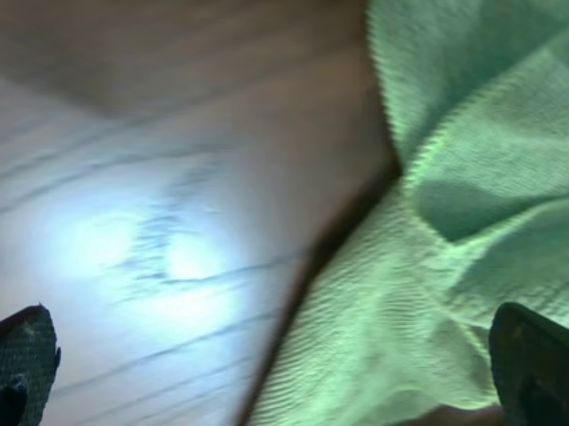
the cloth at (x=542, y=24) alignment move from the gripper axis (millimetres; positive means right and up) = (94, 55)
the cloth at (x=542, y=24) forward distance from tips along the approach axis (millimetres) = 89
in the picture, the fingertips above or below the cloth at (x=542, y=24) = below
